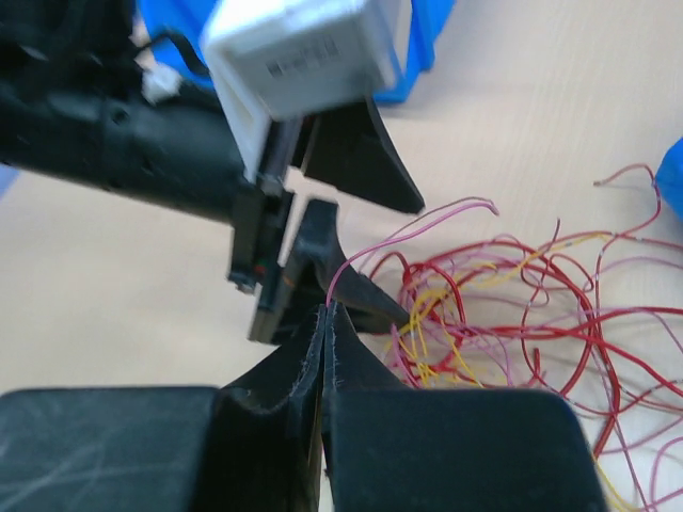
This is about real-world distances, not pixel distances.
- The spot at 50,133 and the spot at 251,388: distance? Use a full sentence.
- The distance separating the spot at 50,133 and the spot at 251,388 is roughly 14.5 cm.
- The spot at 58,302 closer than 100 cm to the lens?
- yes
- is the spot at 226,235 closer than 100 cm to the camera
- yes
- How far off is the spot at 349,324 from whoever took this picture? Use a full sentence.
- The spot at 349,324 has a depth from the camera of 12.0 cm.
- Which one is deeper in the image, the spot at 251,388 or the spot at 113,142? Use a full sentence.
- Comparing the spot at 251,388 and the spot at 113,142, the more distant object is the spot at 113,142.
